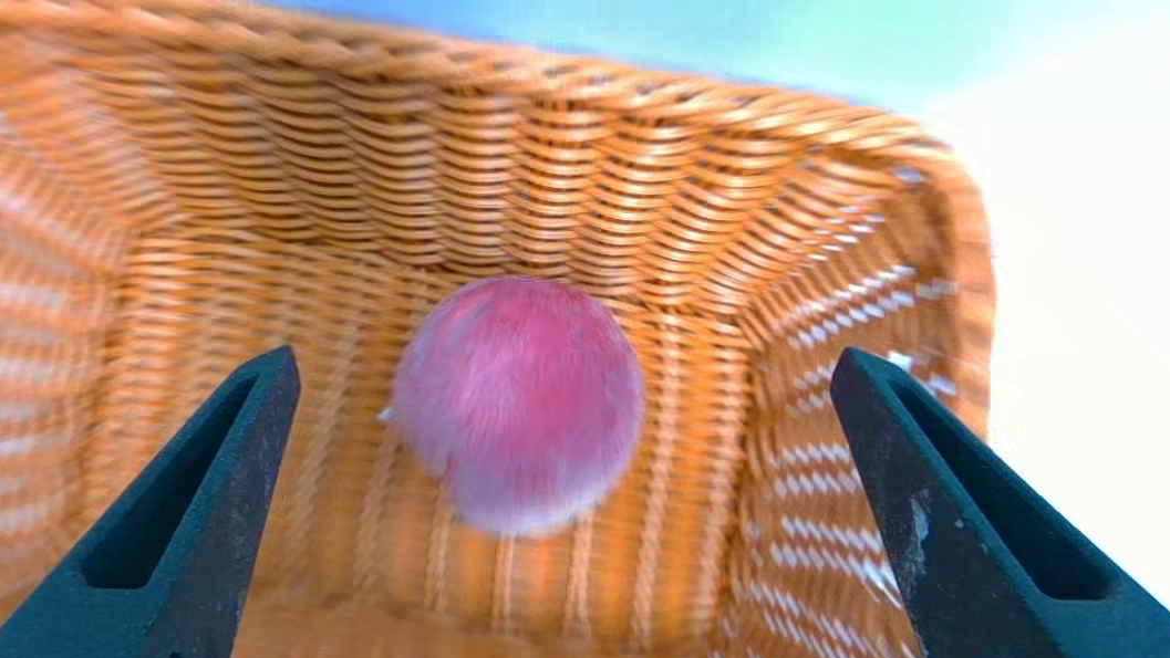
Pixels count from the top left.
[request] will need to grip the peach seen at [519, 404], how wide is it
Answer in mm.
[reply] 67mm.
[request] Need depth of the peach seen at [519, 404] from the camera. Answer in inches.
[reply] 7.4in.
